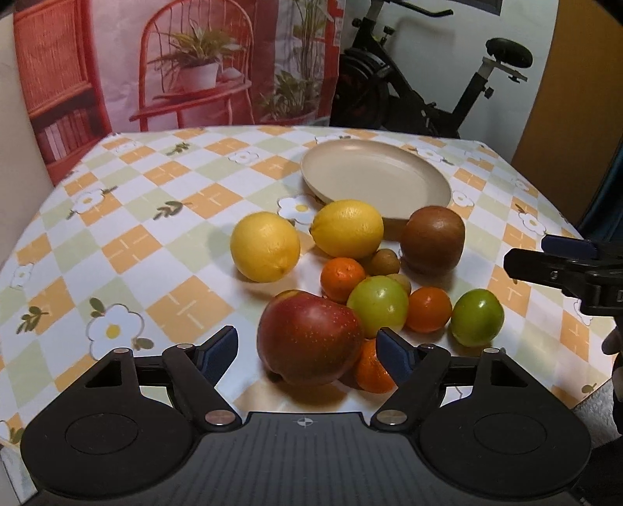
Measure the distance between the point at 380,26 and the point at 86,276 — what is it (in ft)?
4.851

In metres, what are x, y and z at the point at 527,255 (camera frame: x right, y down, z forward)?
(0.134, -0.005, 0.140)

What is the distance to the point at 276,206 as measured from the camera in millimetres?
326

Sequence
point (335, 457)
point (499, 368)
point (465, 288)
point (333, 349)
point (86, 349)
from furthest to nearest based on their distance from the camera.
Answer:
point (465, 288)
point (86, 349)
point (333, 349)
point (499, 368)
point (335, 457)

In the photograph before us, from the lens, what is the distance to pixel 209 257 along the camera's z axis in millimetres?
266

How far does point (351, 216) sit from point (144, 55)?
2.551 ft

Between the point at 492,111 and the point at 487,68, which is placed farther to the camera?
the point at 492,111

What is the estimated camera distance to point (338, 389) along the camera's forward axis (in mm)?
191

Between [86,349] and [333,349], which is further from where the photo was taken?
[86,349]

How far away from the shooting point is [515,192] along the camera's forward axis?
420mm

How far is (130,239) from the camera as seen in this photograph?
0.897 feet

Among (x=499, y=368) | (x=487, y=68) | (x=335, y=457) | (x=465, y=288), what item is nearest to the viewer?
(x=335, y=457)

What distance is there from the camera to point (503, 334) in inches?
8.82

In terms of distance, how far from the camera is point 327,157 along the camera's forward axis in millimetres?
386

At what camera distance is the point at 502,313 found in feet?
0.635

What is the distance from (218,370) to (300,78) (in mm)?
1240

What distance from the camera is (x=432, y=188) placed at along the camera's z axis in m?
0.364

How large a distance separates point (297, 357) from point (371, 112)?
1.413 m

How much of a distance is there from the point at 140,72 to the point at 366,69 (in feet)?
3.290

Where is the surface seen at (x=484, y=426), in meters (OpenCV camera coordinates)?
(0.041, 0.037, 0.050)

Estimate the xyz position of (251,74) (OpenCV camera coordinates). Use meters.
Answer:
(-0.197, -0.677, 0.875)

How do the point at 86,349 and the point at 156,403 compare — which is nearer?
the point at 156,403

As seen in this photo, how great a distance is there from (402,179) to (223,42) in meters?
0.782
